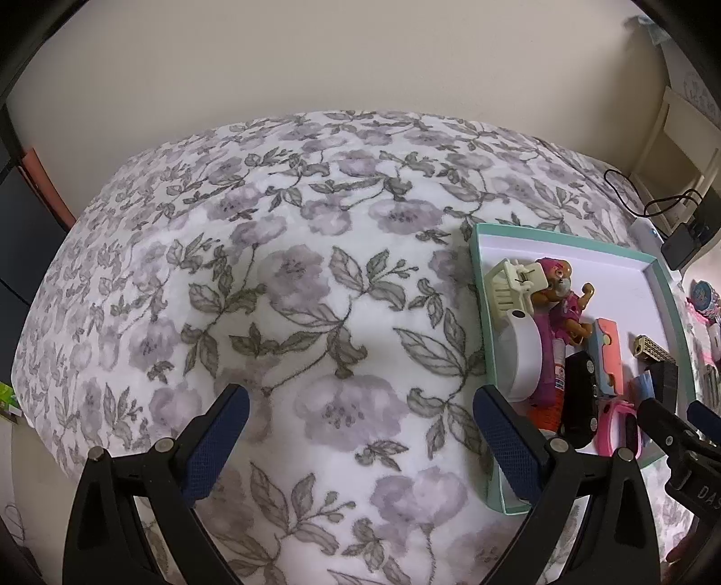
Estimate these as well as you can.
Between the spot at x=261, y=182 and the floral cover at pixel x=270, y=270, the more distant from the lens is the spot at x=261, y=182.
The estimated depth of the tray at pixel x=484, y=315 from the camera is 190 millimetres.
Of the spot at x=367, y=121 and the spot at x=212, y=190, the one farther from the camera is the spot at x=367, y=121.
